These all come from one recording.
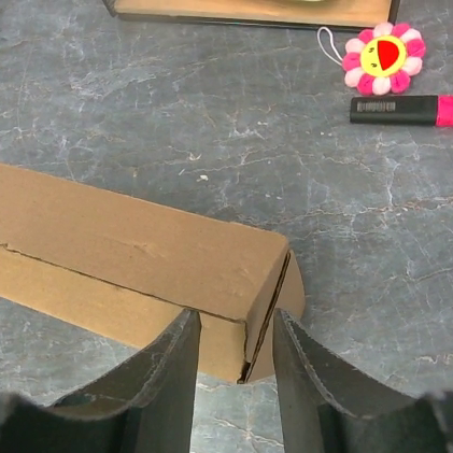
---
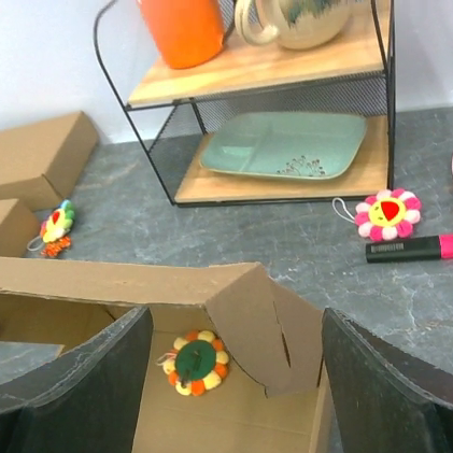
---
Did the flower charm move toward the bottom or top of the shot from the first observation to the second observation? bottom
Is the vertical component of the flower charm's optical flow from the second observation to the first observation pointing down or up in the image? up
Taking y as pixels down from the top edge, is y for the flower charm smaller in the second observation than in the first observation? no
